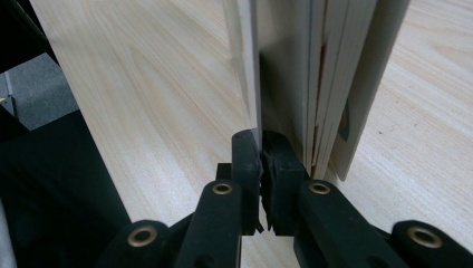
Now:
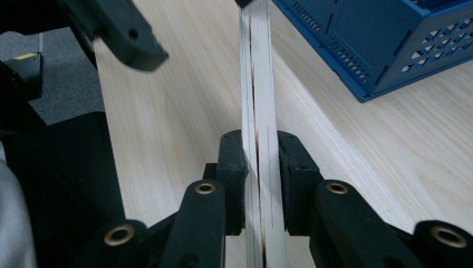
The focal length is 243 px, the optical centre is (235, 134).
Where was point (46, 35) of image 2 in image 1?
[13, 77]
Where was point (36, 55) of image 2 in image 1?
[6, 98]
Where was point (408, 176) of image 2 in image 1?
[423, 52]
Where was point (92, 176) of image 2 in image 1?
[73, 169]
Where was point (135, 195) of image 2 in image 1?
[117, 155]
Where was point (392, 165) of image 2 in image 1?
[400, 47]
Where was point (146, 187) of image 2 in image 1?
[128, 142]
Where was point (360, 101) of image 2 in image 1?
out of view
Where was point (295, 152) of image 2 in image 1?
on the gripper
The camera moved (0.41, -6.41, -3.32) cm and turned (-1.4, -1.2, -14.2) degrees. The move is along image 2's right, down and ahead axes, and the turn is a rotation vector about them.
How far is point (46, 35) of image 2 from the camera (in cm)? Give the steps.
In image 1: (13, 77)
Lens distortion: small
Corrected for the turn = (13, 77) rotated by (1.4, 1.2, 14.2) degrees = (41, 20)
Parallax in y = 20 - 35 = -15 px
Pixels from centre = 20 - 134 = -114 px
Depth = (focal length * move down - pixels from centre * move ahead) / parallax = (243 * (-6.41) - (-114) * (-3.32)) / (-15) = (-1557.63 - 378.48) / (-15) = -1936.11 / (-15) = 129.1 cm
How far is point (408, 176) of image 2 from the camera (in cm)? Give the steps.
In image 1: (423, 52)
Lens distortion: small
Corrected for the turn = (423, 52) rotated by (1.4, 1.2, 14.2) degrees = (448, 95)
Parallax in y = 95 - 176 = -81 px
Pixels from centre = 95 - 134 = -39 px
Depth = (focal length * move down - pixels from centre * move ahead) / parallax = (243 * (-6.41) - (-39) * (-3.32)) / (-81) = (-1557.63 - 129.48) / (-81) = -1687.11 / (-81) = 20.8 cm
